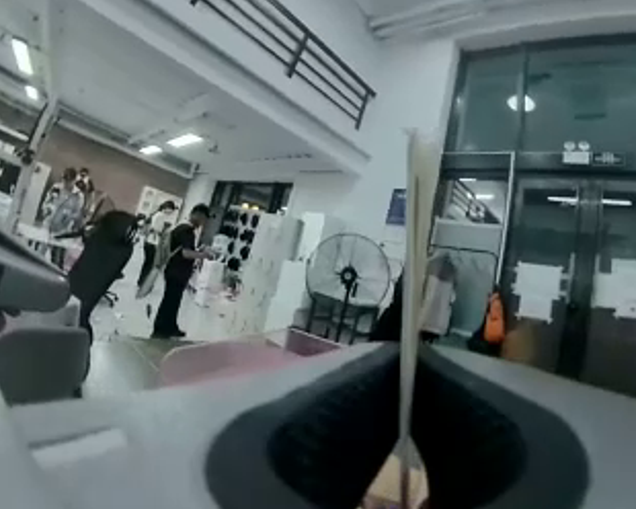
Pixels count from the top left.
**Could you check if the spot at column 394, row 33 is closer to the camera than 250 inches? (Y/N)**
Y

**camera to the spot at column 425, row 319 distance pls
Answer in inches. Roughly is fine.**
Close to 114 inches.

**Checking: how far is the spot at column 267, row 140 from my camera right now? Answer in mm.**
Approximately 4031 millimeters.

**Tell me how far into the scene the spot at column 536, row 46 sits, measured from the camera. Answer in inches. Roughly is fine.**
Around 110 inches.

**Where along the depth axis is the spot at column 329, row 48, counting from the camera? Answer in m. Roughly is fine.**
Around 3.50 meters.

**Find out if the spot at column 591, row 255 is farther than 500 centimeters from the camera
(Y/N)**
N

